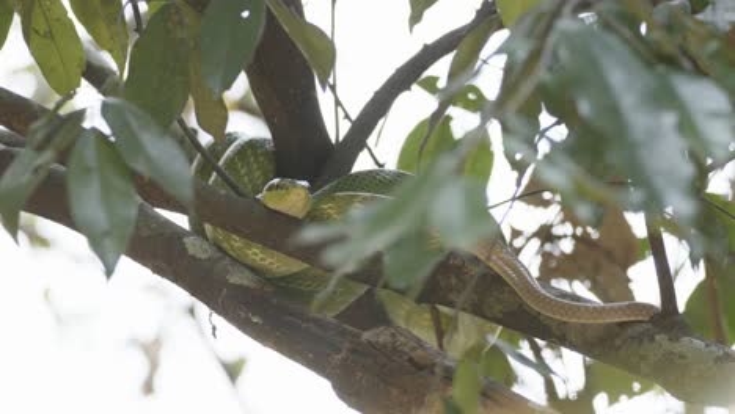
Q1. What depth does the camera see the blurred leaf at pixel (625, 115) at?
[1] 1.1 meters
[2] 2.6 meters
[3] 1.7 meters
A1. 1

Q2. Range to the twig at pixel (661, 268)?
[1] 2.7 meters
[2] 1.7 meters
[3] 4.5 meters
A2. 2

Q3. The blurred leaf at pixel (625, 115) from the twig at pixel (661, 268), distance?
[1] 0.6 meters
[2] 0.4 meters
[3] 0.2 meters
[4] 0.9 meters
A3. 1

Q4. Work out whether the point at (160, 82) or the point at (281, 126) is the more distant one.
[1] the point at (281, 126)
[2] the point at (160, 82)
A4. 1

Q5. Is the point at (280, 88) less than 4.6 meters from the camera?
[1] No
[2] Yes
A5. 2

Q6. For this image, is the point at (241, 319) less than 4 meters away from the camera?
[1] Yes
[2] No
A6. 1

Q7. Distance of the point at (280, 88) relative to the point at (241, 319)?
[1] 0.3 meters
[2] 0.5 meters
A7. 1

